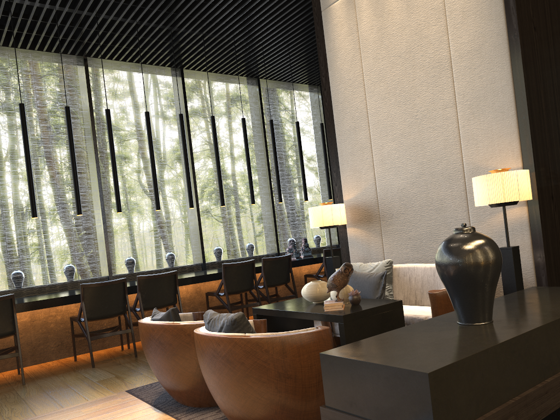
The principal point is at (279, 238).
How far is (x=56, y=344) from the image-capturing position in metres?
5.33

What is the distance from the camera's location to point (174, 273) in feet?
17.5

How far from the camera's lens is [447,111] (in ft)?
13.3

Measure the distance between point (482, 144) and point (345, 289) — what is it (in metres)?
1.64

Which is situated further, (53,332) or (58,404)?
(53,332)

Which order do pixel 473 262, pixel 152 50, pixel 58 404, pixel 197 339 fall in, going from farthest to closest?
pixel 152 50 → pixel 58 404 → pixel 197 339 → pixel 473 262

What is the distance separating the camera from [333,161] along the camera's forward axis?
17.0 feet

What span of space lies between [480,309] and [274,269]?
401 cm

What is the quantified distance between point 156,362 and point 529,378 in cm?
216

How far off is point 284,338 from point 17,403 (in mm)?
2633

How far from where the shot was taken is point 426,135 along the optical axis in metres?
4.24

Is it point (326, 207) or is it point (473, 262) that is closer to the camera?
point (473, 262)

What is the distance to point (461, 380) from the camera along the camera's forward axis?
179 centimetres

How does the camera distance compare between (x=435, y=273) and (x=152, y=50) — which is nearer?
(x=435, y=273)

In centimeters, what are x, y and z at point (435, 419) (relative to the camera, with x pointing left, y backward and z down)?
(-54, -168, 63)

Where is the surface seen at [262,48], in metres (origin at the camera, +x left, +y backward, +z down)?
(0.27, -7.41, -2.90)

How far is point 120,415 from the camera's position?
3.22 metres

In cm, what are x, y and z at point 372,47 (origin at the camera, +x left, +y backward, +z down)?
(-88, -463, -183)

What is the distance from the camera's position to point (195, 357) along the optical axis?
3.04m

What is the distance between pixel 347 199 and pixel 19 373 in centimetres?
374

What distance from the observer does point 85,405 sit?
3.53m

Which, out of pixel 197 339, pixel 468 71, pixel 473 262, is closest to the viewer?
pixel 473 262

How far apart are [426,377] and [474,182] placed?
218cm
